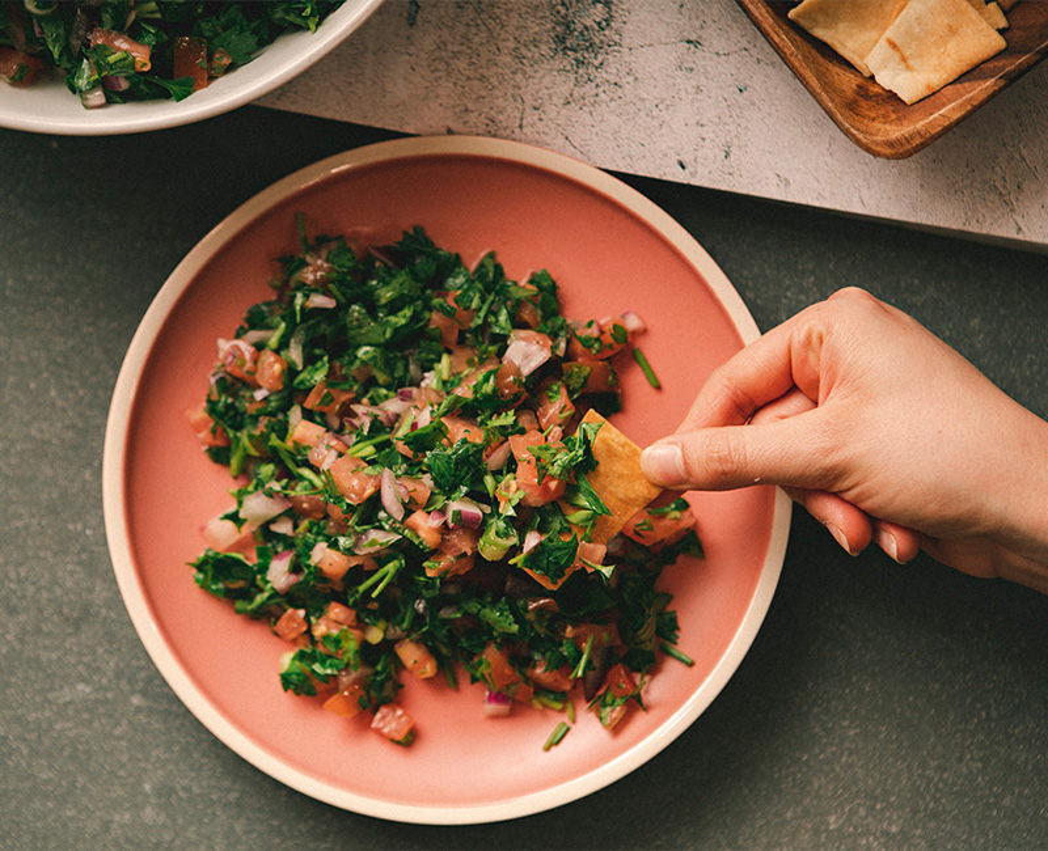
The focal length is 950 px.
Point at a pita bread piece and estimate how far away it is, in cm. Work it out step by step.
Pixel: (609, 490)
Edges: (556, 589), (629, 439)
Span in the image = sqrt((629 - 556)^2 + (589 - 439)^2) = 167 px
True span: about 5.1 cm
Distance from the camera = focal length * true span / span in the image = 950 * 5.1 / 167 = 29.0 cm
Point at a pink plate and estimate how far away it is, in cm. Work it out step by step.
Pixel: (193, 487)
Edges: (334, 801), (528, 147)
Span in the image = sqrt((528 - 334)^2 + (801 - 147)^2) = 682 px
True span: about 22.8 cm
Distance from the camera = focal length * true span / span in the image = 950 * 22.8 / 682 = 31.8 cm
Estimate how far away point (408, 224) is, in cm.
32.1
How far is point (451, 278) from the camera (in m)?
0.319
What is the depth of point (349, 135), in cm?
33.5
